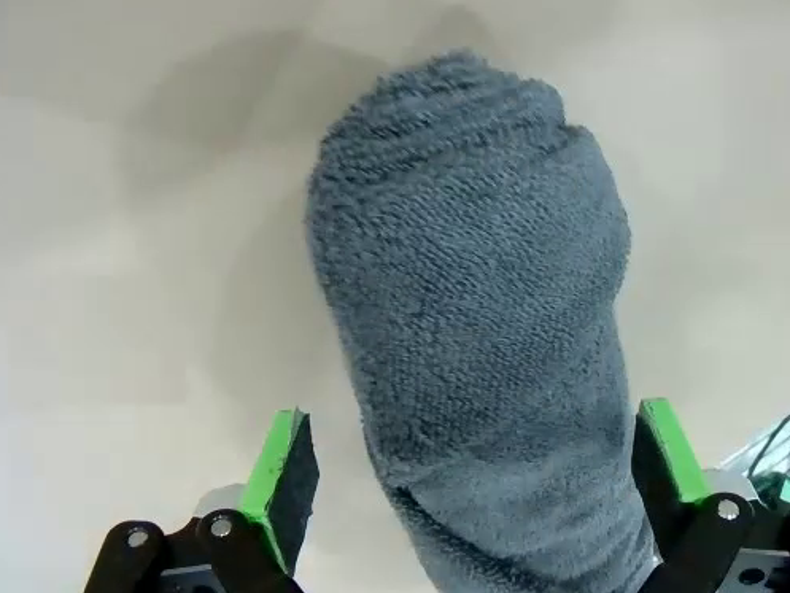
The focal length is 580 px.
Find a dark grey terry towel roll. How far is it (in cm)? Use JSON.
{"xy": [468, 226], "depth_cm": 10.8}
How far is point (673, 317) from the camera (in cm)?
23.1
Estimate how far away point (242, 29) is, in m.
0.146
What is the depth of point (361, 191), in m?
0.112
